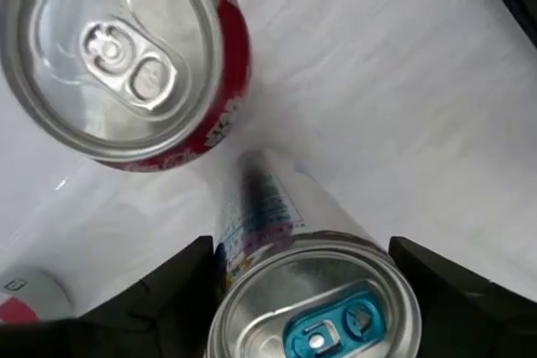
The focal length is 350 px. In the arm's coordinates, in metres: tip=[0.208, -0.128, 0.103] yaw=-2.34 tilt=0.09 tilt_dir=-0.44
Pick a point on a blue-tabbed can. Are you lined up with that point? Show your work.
Blue-tabbed can: at (312, 317)
Spot straight below the gripper: (310, 255)
Offset right in the image ~ -0.001 m
Offset up in the image ~ -0.001 m
Image right, in the arm's axes = (cos(yaw), sin(yaw)) = (cos(-2.34), sin(-2.34)) = (-0.696, -0.718)
Image up, in the arm's axes = (-sin(yaw), cos(yaw)) = (0.718, -0.696)
Move = offset right * image right + offset up * image up = -0.001 * (-0.696, -0.718) + (-0.001) * (0.718, -0.696) = (0.000, 0.001) m
Target = tip + move = (0.208, -0.128) + (0.000, 0.001) = (0.208, -0.127) m
Distance to move = sqrt(0.000**2 + 0.001**2) = 0.001 m
Lined up (within 0.02 m)? 0.001 < 0.02, so yes
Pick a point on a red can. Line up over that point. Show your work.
Red can: at (125, 75)
Spot straight below the gripper: (310, 255)
Offset right in the image ~ -0.047 m
Offset up in the image ~ 0.052 m
Image right, in the arm's axes = (cos(yaw), sin(yaw)) = (cos(-2.34), sin(-2.34)) = (-0.696, -0.718)
Image up, in the arm's axes = (-sin(yaw), cos(yaw)) = (0.718, -0.696)
Move = offset right * image right + offset up * image up = -0.047 * (-0.696, -0.718) + 0.052 * (0.718, -0.696) = (0.070, -0.002) m
Target = tip + move = (0.208, -0.128) + (0.070, -0.002) = (0.278, -0.130) m
Distance to move = sqrt(0.070**2 + (-0.002)**2) = 0.070 m
Lined up already (within 0.02 m)? 0.070 >= 0.02, so no
